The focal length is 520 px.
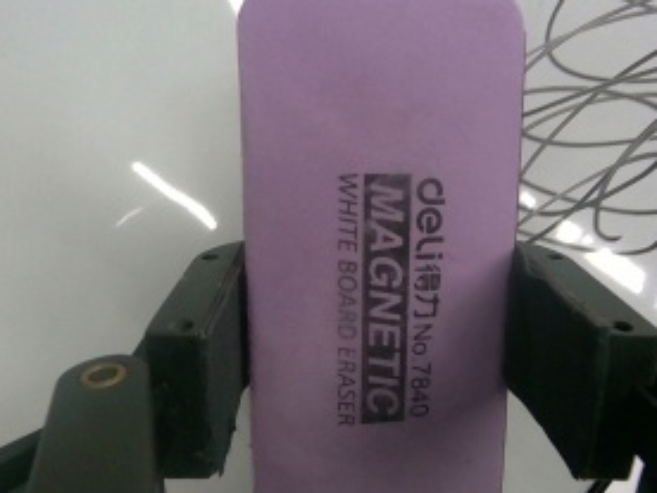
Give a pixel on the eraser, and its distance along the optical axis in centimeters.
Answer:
(374, 253), 8.4 centimeters

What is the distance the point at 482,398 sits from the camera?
90 millimetres

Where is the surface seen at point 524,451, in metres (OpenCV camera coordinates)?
(0.050, 0.052, 0.129)

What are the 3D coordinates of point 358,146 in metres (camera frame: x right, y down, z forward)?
(0.005, -0.015, 0.080)

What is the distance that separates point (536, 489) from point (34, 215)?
0.499ft

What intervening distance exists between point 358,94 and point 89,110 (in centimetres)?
9.8

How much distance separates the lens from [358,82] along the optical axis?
3.14 inches

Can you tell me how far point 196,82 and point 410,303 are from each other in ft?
0.309

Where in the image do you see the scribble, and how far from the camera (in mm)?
(648, 134), 132 mm

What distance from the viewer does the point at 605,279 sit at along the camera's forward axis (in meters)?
0.131

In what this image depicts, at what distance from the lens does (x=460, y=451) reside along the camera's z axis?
0.091 m

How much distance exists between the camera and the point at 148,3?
14.7 cm

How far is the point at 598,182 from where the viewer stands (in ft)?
0.433

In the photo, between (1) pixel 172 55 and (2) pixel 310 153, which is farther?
(1) pixel 172 55

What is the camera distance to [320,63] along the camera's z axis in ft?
0.261

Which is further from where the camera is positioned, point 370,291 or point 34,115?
point 34,115

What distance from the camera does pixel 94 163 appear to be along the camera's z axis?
144 mm

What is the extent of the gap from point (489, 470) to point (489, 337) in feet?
0.082
